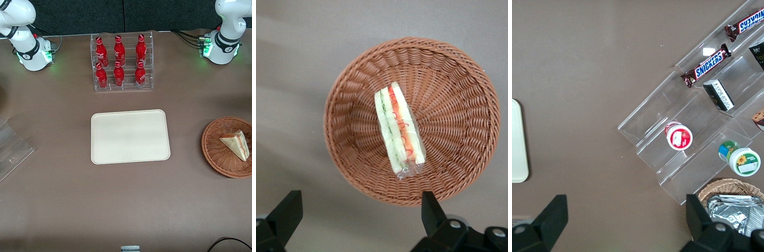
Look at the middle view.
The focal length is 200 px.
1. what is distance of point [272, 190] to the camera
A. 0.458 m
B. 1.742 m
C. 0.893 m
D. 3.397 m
A
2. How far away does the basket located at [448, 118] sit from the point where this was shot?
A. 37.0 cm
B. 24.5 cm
A
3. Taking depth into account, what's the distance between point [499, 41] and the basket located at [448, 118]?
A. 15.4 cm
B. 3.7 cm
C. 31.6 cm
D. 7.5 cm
A
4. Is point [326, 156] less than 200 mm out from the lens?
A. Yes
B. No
B
